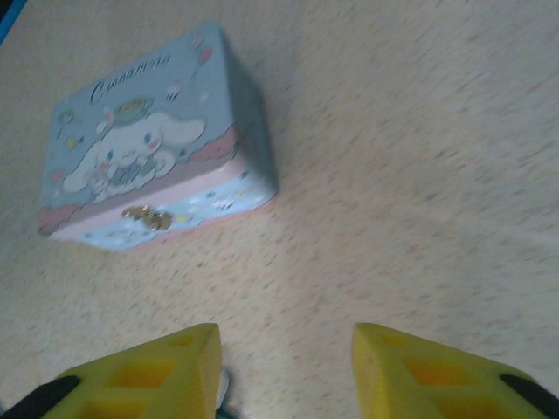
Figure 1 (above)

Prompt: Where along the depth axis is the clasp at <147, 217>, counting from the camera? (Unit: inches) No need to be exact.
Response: 10 inches

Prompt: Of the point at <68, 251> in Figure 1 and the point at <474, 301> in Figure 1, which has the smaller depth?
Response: The point at <474, 301> in Figure 1

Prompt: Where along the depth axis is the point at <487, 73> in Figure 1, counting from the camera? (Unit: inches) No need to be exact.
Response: 9 inches

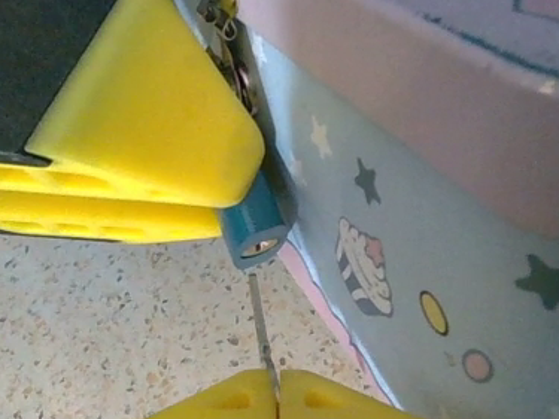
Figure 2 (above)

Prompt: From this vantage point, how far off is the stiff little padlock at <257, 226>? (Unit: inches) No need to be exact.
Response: 4 inches

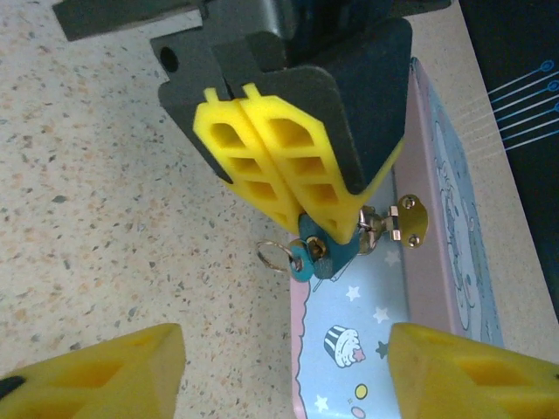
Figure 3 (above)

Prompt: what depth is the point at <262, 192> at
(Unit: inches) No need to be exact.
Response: 4 inches

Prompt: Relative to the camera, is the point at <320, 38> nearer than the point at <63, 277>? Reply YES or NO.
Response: YES

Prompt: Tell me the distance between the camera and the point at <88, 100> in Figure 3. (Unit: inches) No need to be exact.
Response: 7 inches

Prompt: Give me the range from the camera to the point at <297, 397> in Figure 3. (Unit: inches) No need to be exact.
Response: 6 inches

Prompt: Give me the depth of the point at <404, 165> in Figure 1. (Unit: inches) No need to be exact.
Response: 9 inches

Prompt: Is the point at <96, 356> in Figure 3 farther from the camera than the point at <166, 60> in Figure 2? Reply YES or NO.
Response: NO

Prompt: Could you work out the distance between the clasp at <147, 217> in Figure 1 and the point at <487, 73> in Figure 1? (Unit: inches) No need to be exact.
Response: 10 inches

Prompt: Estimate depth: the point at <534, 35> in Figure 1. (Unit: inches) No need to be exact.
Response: 9 inches

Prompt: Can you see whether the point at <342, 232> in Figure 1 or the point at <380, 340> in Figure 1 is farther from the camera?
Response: The point at <342, 232> in Figure 1

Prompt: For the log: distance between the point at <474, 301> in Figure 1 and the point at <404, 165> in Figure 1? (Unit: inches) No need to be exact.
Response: 4 inches

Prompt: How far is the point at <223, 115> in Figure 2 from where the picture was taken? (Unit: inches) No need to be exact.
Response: 4 inches

